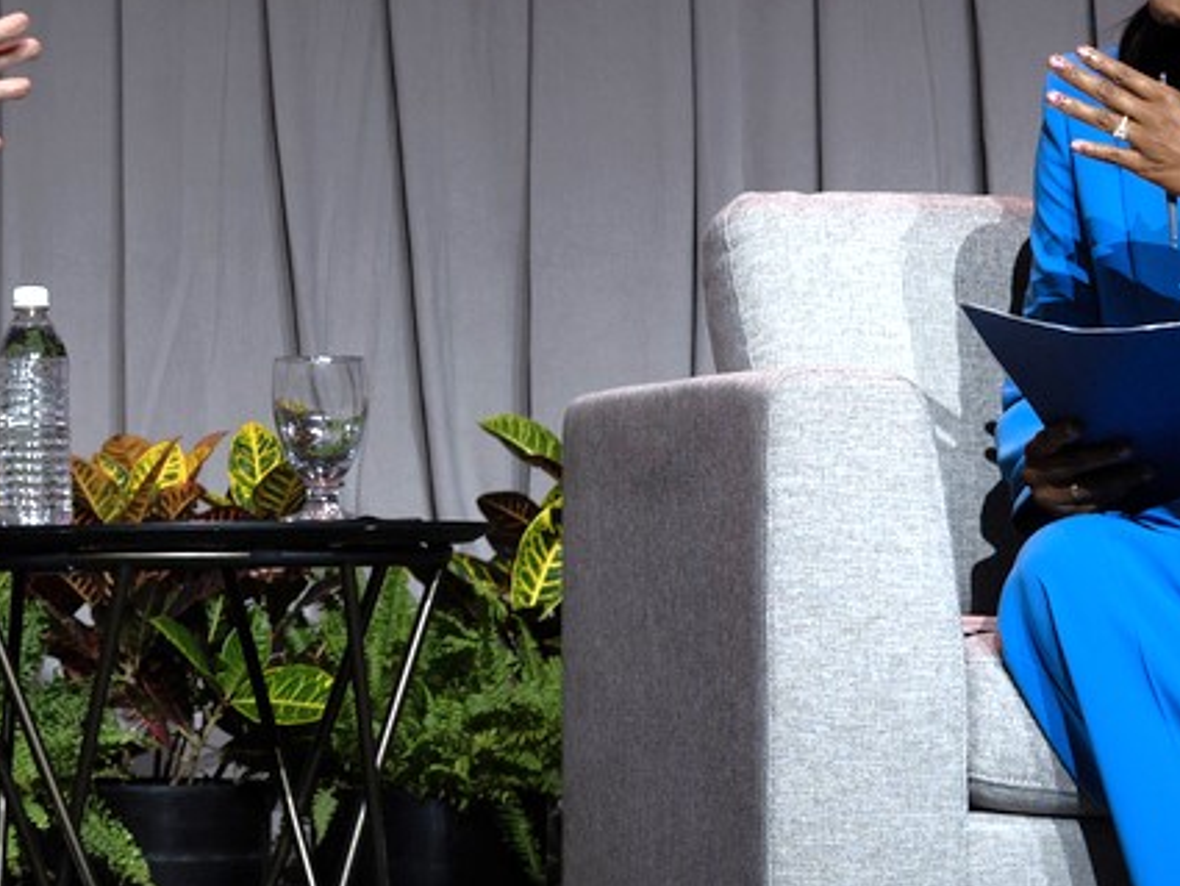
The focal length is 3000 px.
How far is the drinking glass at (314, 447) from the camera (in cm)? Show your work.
Edges: (319, 354), (319, 519)
Physical span ≈ 14.3 cm
Span in the image = 519 - 354 = 165 px
Distance = focal length × physical span / span in the image = 3000 × 14.3 / 165 = 260.0 cm
